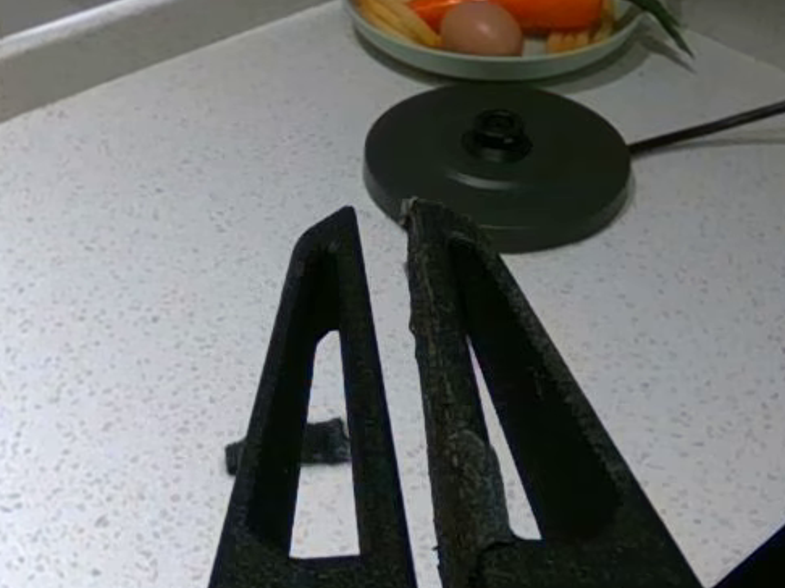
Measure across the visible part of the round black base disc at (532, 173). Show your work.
Real span ≈ 14.0 cm
Edge pixels: (373, 125), (625, 202)
Span in the image = √((625 − 373)² + (202 − 125)²) = 264 px
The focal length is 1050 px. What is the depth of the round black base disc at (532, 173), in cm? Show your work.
Depth = focal length × real span / span in the image = 1050 × 14.0 / 264 = 55.7 cm
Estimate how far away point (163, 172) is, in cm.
56.8
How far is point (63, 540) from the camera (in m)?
0.39
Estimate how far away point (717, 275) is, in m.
0.48
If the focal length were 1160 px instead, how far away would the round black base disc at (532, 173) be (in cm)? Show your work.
Depth = focal length × real span / span in the image = 1160 × 14.0 / 264 = 61.5 cm
